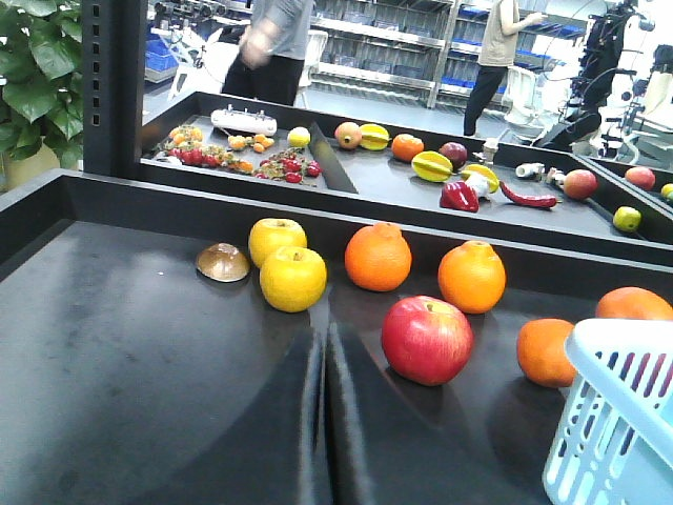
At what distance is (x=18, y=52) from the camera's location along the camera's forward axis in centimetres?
200.9

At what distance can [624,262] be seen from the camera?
82.9 cm

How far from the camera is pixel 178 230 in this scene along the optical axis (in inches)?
31.57

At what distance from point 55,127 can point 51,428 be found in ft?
6.434

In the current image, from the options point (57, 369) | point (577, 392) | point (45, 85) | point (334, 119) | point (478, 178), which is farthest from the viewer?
point (45, 85)

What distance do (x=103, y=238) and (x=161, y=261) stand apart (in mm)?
100

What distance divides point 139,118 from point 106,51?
11.9 cm

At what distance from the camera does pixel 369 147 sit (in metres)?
1.541

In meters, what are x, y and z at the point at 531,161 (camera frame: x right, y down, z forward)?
(0.666, -0.214, 1.594)

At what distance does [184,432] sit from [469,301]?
0.422 meters

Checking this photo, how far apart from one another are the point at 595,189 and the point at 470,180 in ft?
1.273

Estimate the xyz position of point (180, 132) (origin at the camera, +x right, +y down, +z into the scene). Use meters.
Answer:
(-0.324, -0.236, 1.242)

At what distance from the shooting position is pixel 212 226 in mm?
799

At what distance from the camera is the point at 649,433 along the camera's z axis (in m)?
0.322

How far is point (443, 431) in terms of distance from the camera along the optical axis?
1.652 ft

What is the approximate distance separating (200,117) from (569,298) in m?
1.124

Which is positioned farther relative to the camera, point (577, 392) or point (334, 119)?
point (334, 119)

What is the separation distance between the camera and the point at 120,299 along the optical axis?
0.616 meters

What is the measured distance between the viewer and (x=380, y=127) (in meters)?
1.538

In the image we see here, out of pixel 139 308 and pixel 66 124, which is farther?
pixel 66 124

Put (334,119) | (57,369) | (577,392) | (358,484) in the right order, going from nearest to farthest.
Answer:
(358,484) < (577,392) < (57,369) < (334,119)

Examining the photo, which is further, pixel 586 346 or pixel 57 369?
pixel 57 369

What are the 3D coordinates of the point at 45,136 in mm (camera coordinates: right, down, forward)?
(-1094, -384, 2122)
